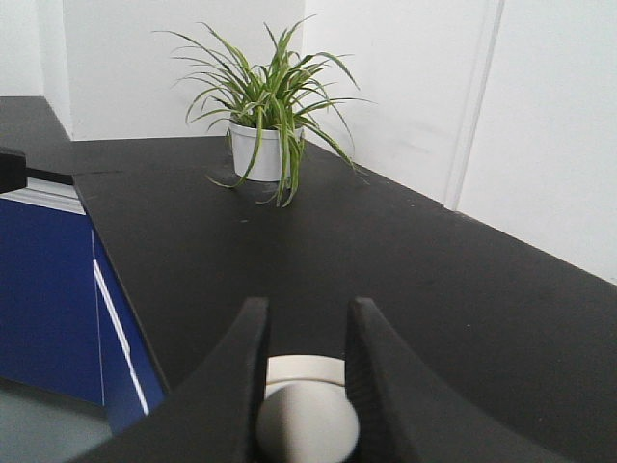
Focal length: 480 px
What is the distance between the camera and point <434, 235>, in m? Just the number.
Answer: 0.940
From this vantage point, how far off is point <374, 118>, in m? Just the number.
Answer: 1.289
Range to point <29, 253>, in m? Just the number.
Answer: 1.223
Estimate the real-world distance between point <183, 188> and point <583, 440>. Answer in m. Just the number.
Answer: 0.827
